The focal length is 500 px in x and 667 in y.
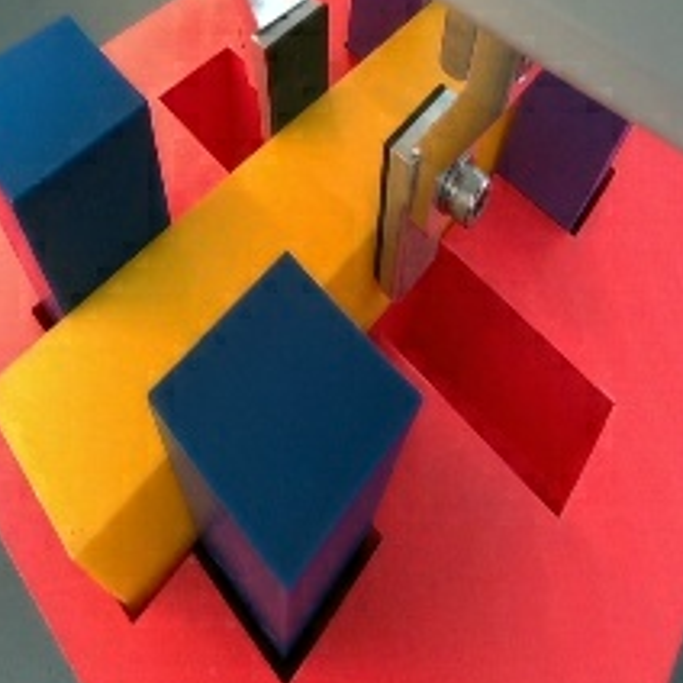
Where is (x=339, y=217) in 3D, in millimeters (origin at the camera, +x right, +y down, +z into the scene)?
(0, -23, 126)

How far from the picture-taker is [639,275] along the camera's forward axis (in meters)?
0.166

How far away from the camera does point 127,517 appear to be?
0.313 ft

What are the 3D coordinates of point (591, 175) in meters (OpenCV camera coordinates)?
(0.076, -0.038, 0.154)

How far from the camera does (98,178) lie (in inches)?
3.83

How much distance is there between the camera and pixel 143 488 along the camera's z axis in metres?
0.095

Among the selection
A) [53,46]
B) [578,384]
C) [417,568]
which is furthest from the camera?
[578,384]

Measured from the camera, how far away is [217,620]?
0.370 ft

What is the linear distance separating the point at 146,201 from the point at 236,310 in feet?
0.145

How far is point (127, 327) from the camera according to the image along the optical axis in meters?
0.108

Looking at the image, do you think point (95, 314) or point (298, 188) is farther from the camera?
point (298, 188)

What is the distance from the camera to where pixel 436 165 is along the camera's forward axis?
10.8 cm

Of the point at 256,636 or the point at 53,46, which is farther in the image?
the point at 256,636

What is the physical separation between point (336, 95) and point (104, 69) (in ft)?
0.223

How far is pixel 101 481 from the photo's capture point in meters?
0.094

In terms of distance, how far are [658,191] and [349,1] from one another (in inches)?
5.16

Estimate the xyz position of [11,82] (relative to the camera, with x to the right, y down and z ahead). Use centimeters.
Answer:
(-6.7, -3.9, 9.6)

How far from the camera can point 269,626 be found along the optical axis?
108mm

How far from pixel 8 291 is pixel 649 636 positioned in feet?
0.591

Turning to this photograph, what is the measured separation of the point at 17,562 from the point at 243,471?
77 millimetres

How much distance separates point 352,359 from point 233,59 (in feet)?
0.488

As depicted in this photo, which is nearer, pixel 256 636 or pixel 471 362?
pixel 256 636

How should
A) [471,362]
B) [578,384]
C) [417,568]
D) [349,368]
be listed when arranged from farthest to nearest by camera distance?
[471,362]
[578,384]
[417,568]
[349,368]
